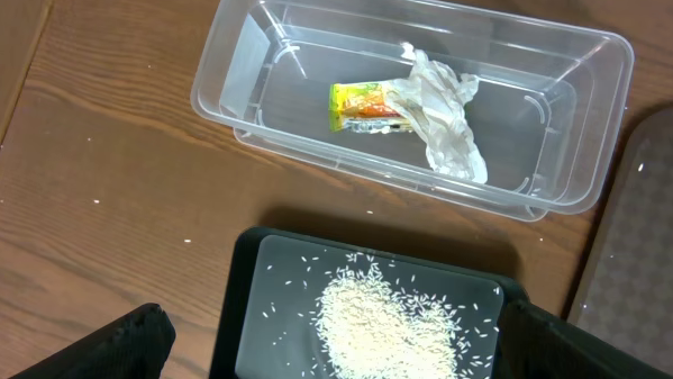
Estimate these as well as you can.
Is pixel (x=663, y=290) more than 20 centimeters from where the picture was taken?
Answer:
Yes.
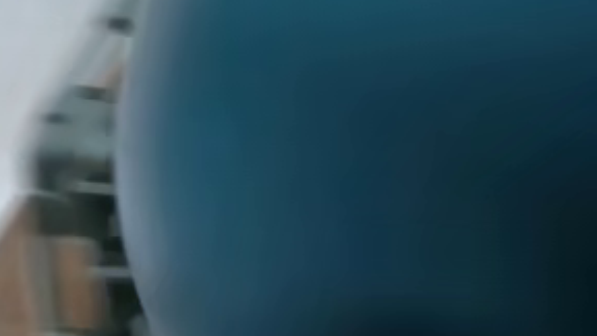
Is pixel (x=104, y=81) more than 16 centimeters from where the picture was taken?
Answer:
Yes.
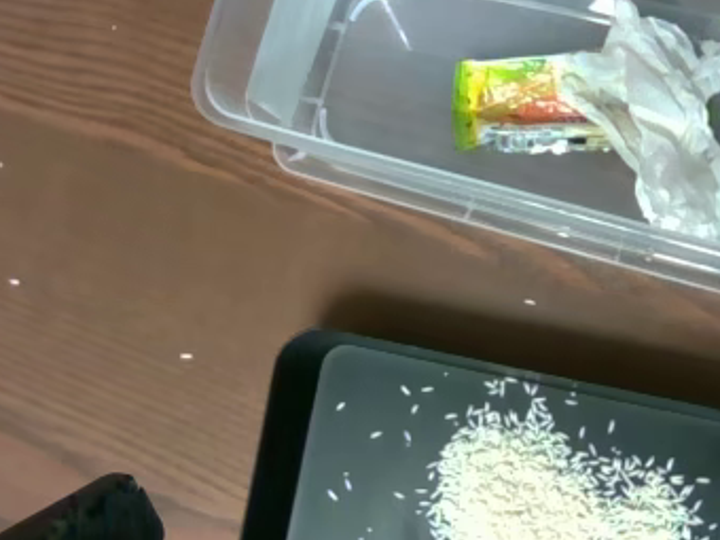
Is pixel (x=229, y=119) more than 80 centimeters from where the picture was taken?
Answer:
No.
